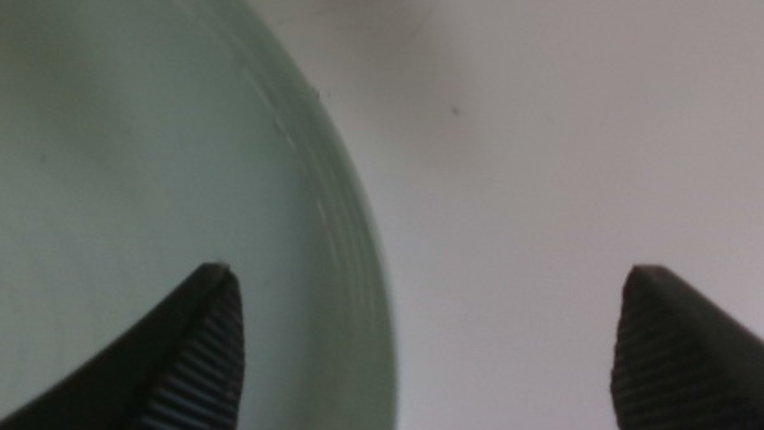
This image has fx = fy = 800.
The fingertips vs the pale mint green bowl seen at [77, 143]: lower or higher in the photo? Lower
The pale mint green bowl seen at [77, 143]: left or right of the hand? Left
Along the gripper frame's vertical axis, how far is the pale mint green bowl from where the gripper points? 1.8 centimetres up
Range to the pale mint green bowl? Approx. 13.9 centimetres
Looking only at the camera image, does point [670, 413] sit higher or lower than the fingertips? Lower
